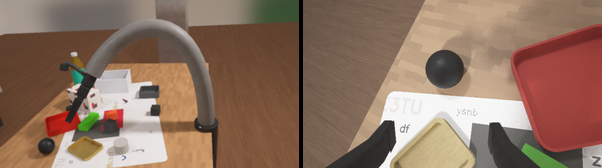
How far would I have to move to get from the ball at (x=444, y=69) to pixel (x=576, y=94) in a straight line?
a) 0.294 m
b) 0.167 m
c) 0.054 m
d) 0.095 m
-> b)
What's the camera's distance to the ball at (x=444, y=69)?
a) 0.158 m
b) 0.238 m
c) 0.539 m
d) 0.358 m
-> b)
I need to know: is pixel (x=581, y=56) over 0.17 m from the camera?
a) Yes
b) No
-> a)
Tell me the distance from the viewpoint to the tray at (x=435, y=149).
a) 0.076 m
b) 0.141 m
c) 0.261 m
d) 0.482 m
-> c)
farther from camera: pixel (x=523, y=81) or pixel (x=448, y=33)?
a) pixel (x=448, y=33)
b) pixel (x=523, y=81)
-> a)
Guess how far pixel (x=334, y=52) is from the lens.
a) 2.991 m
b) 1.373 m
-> b)
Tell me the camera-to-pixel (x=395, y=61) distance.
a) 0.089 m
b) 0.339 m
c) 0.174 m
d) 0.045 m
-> b)
